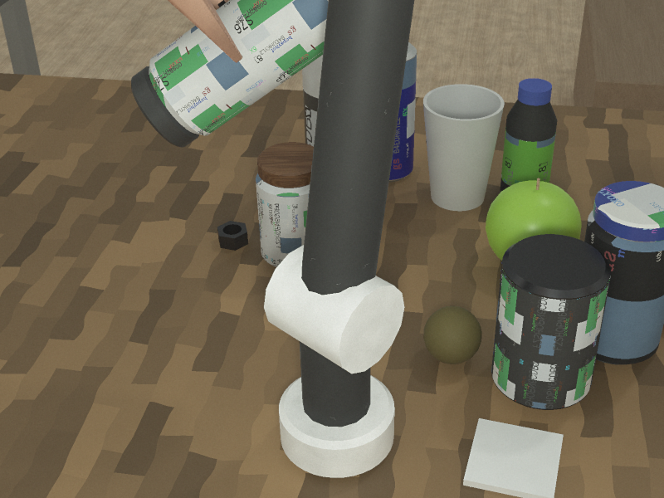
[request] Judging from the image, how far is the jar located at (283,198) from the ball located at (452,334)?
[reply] 186 mm
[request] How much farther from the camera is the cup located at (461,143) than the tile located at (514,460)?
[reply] 213 mm
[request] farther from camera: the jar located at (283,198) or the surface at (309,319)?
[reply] the jar located at (283,198)
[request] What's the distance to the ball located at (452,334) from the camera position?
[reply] 730 mm
